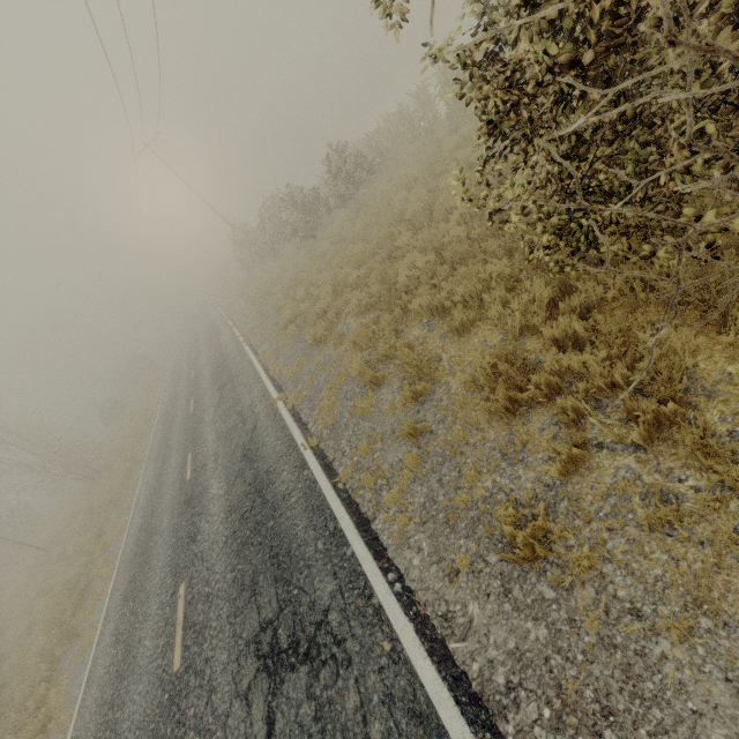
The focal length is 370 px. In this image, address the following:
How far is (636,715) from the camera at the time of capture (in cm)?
246

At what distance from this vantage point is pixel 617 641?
8.98 feet

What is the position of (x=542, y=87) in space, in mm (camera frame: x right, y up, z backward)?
(1131, 1850, -2422)

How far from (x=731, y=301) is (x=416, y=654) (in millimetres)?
4365

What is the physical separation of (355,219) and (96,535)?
17188 millimetres

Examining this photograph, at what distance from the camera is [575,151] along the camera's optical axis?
9.11 feet

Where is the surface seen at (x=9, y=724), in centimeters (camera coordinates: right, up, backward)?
(-926, -914, -952)

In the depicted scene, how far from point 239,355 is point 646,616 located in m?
16.2

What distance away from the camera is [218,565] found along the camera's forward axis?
270 inches

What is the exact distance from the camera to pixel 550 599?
3178 millimetres

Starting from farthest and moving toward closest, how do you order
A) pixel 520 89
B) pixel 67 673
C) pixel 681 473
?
pixel 67 673
pixel 681 473
pixel 520 89

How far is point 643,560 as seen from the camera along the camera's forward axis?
286 centimetres

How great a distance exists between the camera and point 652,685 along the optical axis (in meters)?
2.49

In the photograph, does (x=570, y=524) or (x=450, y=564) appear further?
(x=450, y=564)

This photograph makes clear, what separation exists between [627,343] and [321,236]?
56.2ft

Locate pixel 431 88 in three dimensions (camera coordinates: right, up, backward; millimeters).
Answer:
(4527, 20605, -27078)

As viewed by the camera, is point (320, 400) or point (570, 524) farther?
point (320, 400)

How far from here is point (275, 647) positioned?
472 centimetres

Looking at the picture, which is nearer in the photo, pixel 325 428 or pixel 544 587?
pixel 544 587

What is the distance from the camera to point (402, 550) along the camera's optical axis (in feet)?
14.7

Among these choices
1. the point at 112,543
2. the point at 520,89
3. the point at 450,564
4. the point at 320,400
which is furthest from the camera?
the point at 112,543
